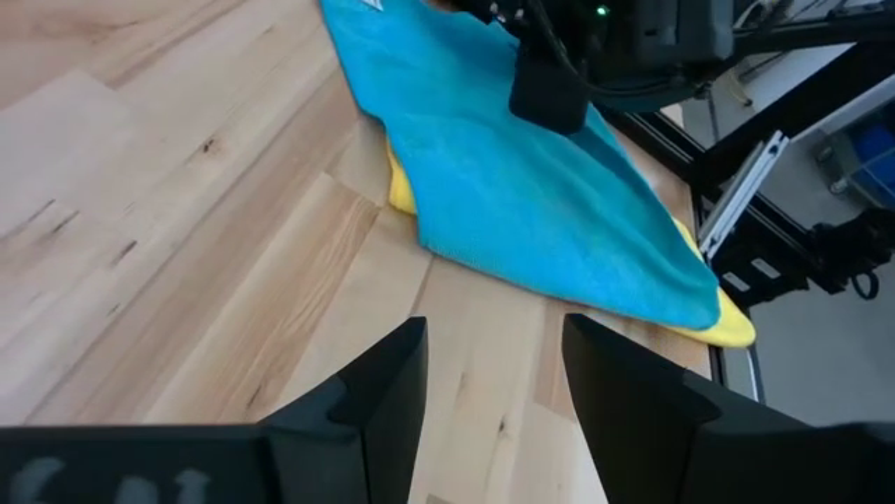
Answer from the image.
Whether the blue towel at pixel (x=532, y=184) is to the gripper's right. yes
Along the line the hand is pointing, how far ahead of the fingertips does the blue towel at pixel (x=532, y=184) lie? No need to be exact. 27 centimetres
